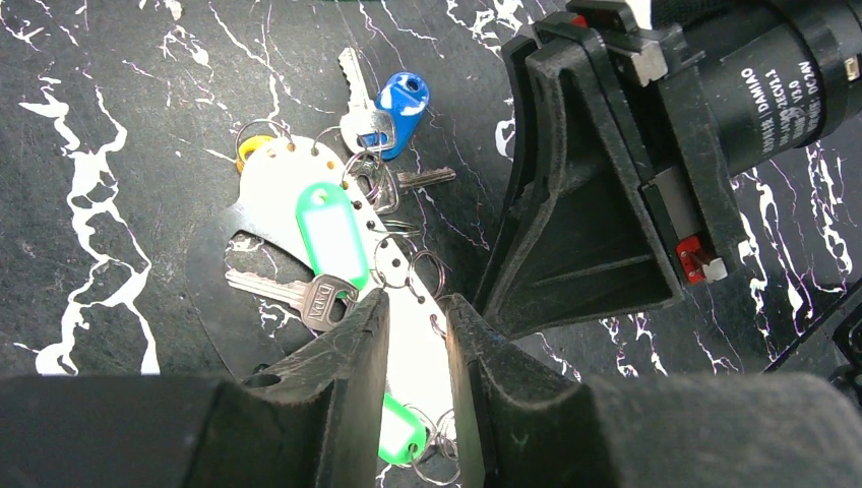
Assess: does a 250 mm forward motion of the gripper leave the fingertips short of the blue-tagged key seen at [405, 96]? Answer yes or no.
no

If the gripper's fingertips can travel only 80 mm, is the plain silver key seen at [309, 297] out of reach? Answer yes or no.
no

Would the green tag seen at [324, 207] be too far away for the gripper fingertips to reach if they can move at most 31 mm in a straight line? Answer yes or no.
yes

